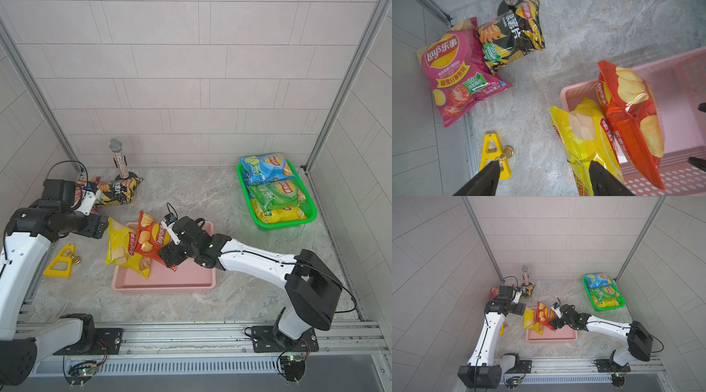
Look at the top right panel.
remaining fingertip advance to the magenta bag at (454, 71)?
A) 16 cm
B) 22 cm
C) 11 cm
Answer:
B
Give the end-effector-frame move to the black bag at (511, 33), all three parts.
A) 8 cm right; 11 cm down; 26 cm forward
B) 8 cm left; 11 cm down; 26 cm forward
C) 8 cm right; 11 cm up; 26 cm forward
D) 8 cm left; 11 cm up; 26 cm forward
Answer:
D
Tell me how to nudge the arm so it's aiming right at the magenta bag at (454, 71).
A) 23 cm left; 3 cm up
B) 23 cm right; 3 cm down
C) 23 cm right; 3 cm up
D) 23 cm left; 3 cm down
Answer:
A
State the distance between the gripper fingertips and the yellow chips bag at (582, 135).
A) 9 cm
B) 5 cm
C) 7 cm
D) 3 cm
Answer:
C
